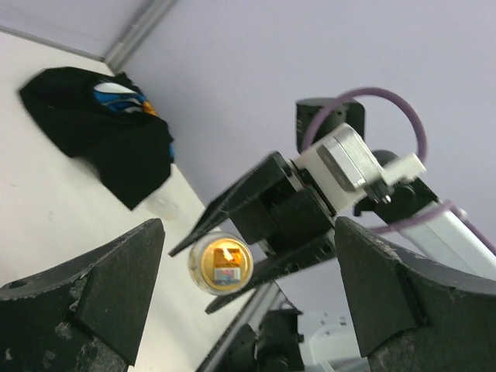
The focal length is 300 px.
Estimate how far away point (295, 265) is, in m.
0.250
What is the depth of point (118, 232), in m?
0.496
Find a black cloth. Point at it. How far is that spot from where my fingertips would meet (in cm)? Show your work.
Where the fingertips would meet: pixel (247, 224), depth ~ 14.9 cm
Black cloth: pixel (126, 145), depth ~ 54.8 cm
Forward = object depth - fingertip depth = 54.8 - 14.9 = 39.9 cm
Right of the fingertips ~ -22.7 cm
Down from the fingertips ~ -9.2 cm
Distance = sqrt(forward**2 + right**2 + down**2) = sqrt(39.9**2 + (-22.7)**2 + (-9.2)**2) = 46.8 cm
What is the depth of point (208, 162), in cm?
81.4
